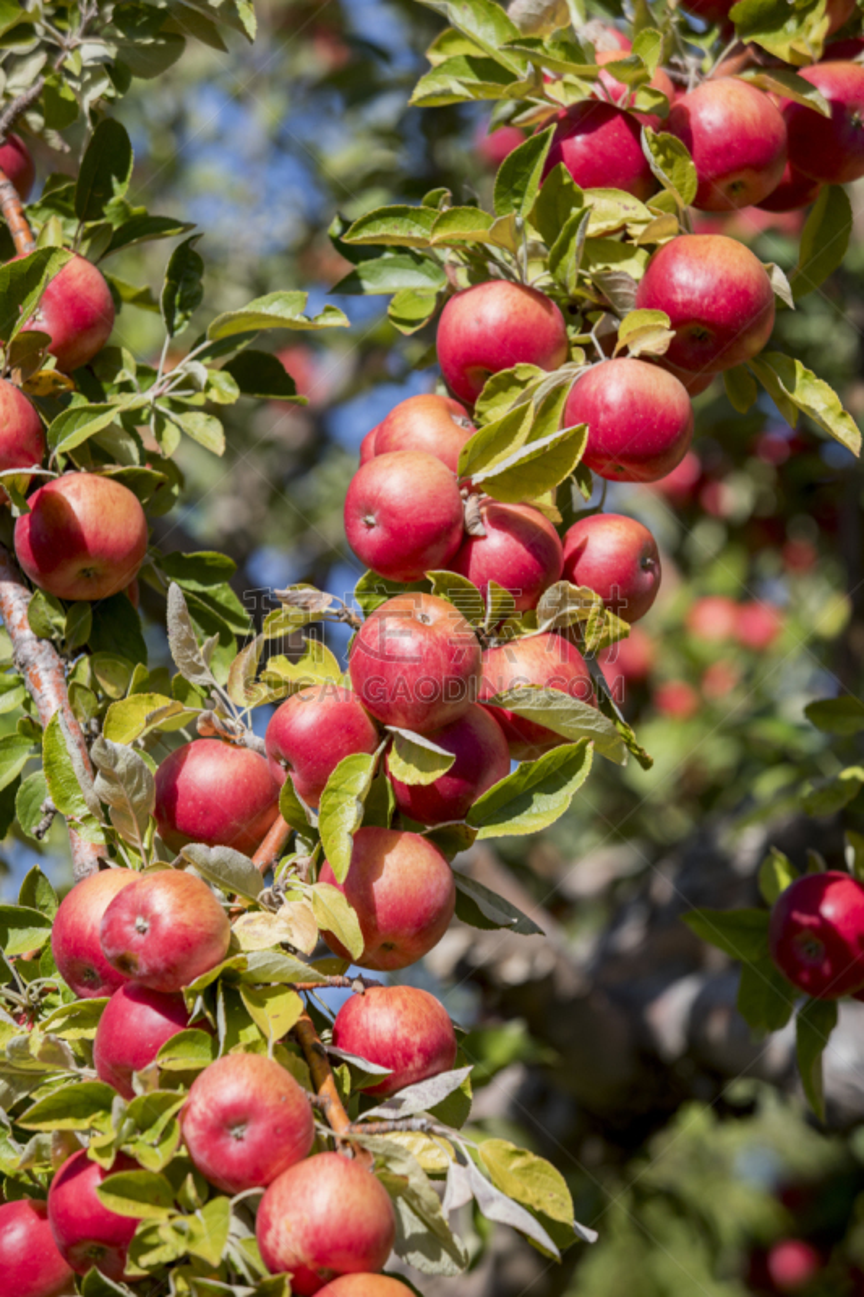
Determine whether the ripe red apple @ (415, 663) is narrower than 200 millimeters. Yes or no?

yes

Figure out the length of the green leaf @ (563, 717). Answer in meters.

0.077 meters

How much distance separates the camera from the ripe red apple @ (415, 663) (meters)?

0.915 meters

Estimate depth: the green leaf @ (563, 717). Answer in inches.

37.1 inches

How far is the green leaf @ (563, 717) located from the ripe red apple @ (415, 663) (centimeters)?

8.7 centimeters

